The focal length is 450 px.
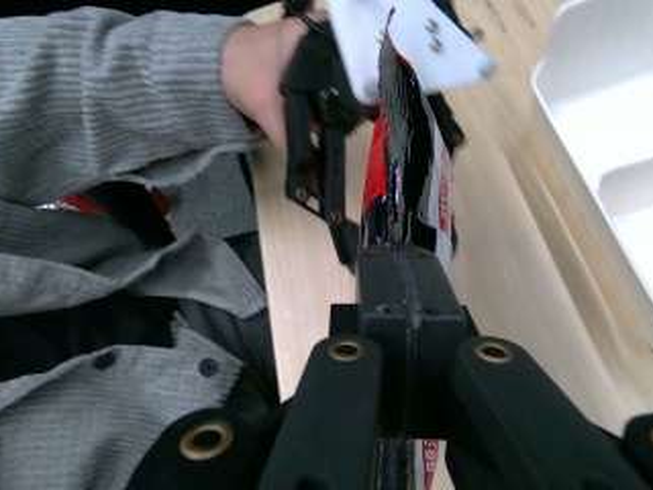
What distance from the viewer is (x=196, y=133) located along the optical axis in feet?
1.069

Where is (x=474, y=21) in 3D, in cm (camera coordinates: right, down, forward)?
(14.4, -21.7, 42.2)

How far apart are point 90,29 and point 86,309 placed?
23.3 centimetres

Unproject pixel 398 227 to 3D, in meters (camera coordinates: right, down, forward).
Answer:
(0.021, -0.005, 0.128)

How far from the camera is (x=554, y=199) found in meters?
0.324

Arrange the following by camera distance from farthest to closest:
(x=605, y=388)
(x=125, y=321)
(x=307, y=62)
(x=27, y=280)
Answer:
(x=125, y=321), (x=27, y=280), (x=605, y=388), (x=307, y=62)

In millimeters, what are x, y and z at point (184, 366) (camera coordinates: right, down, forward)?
(-118, 101, 375)

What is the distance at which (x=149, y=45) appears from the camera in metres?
0.298

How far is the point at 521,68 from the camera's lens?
382mm

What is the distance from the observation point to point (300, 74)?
214mm

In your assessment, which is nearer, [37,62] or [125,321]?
[37,62]

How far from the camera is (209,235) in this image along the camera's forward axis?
0.479 meters

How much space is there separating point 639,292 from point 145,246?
1.503ft

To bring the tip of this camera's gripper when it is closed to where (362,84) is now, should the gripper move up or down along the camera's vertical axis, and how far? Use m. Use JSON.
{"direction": "up", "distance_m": 0.070}

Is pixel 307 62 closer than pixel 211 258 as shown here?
Yes

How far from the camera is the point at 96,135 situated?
0.336 metres

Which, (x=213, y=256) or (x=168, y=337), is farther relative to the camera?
(x=213, y=256)

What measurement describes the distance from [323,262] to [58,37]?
0.793ft

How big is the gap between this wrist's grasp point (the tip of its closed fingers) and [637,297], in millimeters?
220

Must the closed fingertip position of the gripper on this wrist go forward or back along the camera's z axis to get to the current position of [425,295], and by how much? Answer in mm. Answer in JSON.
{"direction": "back", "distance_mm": 26}

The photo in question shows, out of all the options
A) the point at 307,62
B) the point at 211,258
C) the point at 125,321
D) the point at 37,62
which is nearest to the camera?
the point at 307,62

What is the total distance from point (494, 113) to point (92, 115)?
31.4 centimetres

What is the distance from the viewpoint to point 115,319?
417 millimetres

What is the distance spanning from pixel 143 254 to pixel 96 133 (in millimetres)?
159

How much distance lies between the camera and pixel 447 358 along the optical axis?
0.259 feet

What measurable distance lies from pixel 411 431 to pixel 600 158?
33.0 cm

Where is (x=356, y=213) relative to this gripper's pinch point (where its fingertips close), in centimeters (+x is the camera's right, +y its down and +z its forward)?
(1.0, -3.2, 25.2)
